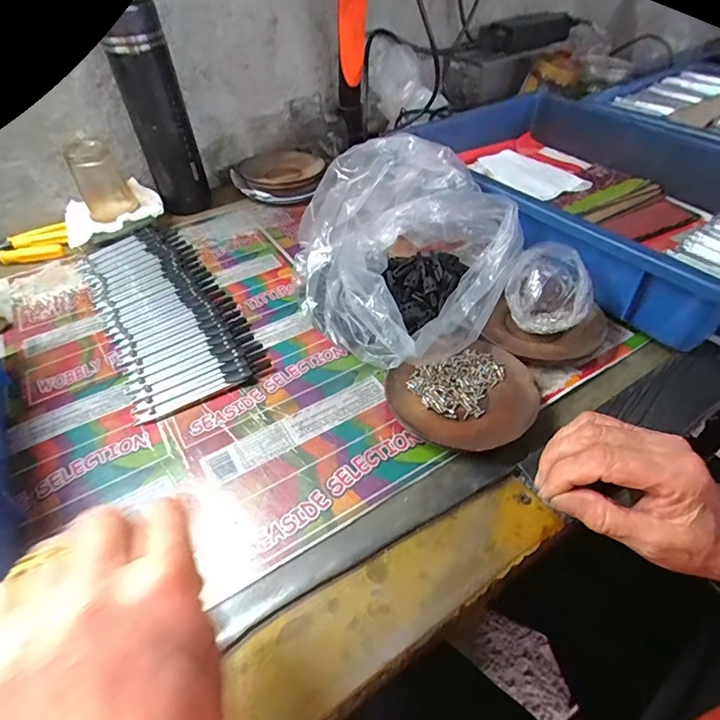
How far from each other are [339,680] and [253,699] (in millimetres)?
45

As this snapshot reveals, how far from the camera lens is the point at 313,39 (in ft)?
2.081

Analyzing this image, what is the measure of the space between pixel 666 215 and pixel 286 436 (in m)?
0.495

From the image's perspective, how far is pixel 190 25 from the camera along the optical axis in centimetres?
53.9

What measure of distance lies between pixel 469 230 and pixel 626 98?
42.1cm

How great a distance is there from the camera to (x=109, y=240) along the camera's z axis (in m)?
0.562

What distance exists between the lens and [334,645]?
254 mm

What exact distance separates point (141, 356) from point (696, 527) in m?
0.428

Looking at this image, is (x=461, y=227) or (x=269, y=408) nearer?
(x=269, y=408)

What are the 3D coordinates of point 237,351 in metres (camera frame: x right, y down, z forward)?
(-0.110, -0.007, 0.412)

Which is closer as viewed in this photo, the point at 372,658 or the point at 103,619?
the point at 103,619

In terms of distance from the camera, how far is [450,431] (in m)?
0.338

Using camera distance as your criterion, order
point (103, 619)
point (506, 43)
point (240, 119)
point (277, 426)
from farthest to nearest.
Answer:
point (506, 43), point (240, 119), point (277, 426), point (103, 619)

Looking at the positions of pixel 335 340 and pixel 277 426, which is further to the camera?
pixel 335 340

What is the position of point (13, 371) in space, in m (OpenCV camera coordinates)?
(-0.315, 0.011, 0.415)

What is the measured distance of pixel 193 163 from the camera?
0.580 meters

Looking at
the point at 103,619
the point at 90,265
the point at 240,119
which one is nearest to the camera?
the point at 103,619

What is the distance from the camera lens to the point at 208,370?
15.71 inches

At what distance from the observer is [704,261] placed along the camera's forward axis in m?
0.488

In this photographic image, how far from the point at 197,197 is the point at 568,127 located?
51.2 centimetres

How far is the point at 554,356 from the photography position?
1.285ft

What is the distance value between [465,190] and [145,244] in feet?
1.232

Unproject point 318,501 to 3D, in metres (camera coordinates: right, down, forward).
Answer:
(-0.028, 0.097, 0.314)
